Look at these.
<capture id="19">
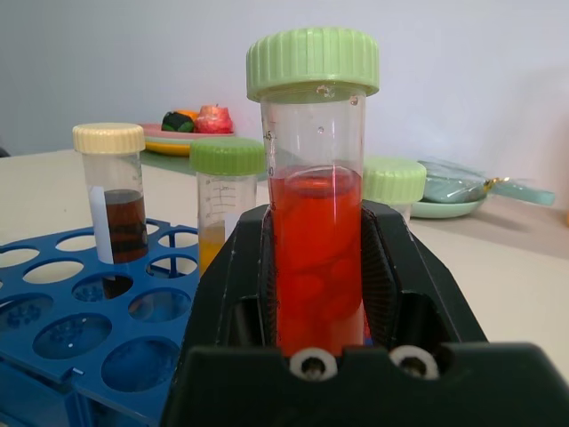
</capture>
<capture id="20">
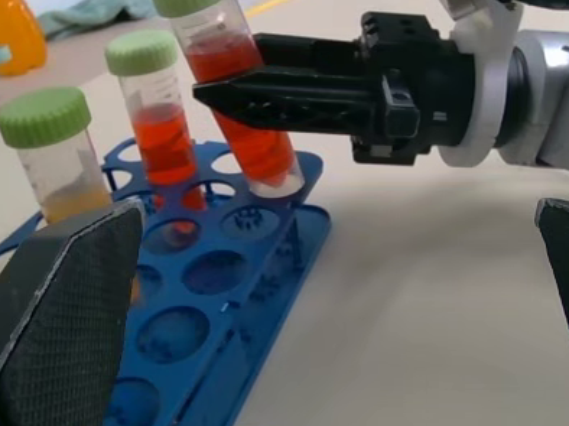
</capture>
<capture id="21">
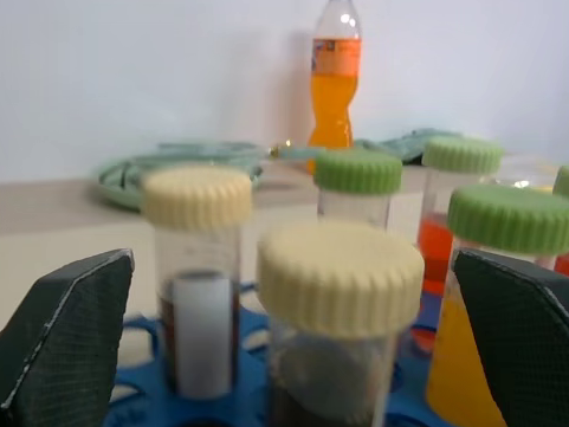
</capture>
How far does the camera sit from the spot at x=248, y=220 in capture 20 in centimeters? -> 26.5 centimetres
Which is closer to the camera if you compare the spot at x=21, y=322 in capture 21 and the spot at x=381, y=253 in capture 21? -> the spot at x=21, y=322 in capture 21
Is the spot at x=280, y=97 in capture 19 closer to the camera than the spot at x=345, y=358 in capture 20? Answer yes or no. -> yes
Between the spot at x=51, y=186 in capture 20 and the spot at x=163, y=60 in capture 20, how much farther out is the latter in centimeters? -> 3.5 centimetres
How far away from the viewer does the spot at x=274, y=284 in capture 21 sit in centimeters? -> 9.8 centimetres
